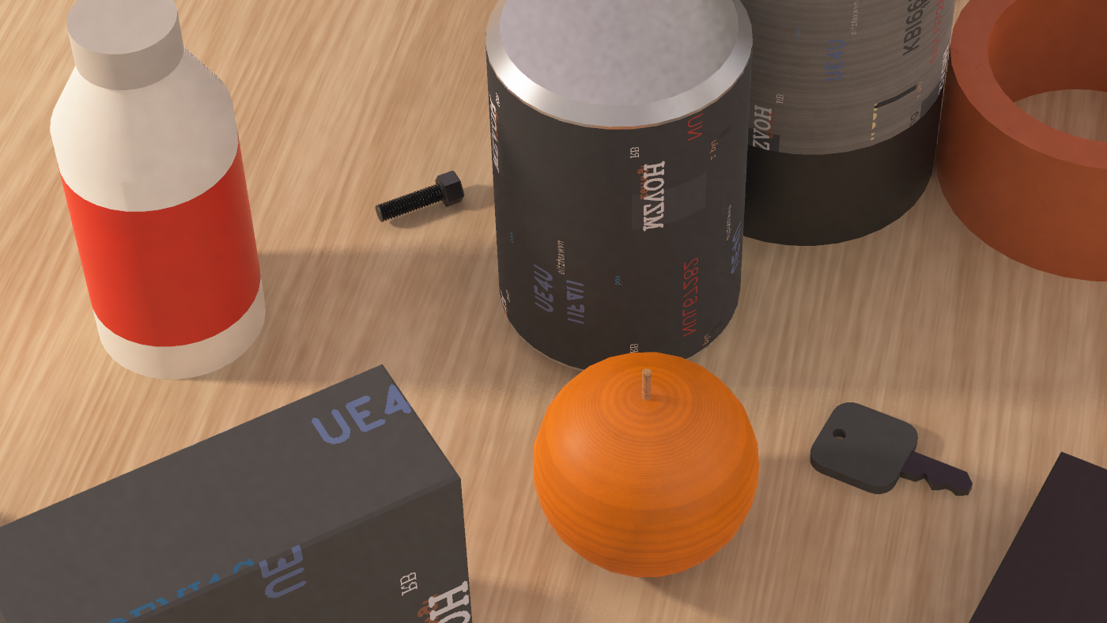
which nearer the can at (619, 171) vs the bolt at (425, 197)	can
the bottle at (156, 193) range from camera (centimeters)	68.0
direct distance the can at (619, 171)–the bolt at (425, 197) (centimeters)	12.7
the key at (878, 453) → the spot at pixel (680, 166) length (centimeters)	10.7
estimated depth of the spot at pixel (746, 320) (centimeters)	74.9
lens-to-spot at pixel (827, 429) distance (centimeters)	71.5
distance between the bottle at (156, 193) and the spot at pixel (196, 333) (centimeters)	6.0
